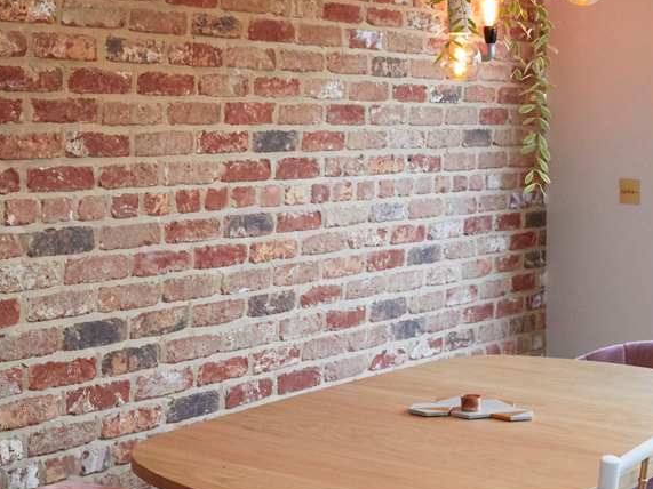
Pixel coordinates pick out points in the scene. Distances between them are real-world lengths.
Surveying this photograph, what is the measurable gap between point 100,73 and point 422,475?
1.36 meters

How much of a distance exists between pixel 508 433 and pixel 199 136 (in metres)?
1.24

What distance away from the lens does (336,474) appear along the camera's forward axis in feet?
7.49

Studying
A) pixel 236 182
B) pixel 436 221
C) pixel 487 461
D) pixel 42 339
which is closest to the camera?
pixel 487 461

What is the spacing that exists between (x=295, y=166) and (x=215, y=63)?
46 cm

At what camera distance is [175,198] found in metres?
3.18

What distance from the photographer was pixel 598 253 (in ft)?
15.1

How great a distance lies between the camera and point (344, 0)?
3745 millimetres

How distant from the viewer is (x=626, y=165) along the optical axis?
14.8 ft

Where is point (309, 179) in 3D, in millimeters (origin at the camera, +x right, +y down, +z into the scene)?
(-56, -204, 3629)

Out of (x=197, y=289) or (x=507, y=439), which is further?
(x=197, y=289)

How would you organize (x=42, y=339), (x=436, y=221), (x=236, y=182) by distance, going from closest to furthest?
(x=42, y=339) → (x=236, y=182) → (x=436, y=221)

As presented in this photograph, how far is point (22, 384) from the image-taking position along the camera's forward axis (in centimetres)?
281

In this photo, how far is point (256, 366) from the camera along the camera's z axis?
3.48 metres

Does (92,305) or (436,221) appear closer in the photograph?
(92,305)

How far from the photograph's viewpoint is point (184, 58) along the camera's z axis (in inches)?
126

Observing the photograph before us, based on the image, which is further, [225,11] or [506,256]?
[506,256]

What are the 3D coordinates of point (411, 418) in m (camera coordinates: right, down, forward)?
(0.20, 0.41, 2.73)

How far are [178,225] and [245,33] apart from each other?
2.05 ft

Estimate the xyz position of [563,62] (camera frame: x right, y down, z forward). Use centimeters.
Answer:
(94, -73, 465)

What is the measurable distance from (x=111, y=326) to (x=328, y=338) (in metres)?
0.92

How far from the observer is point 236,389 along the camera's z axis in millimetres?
3412

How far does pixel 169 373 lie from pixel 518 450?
1122mm
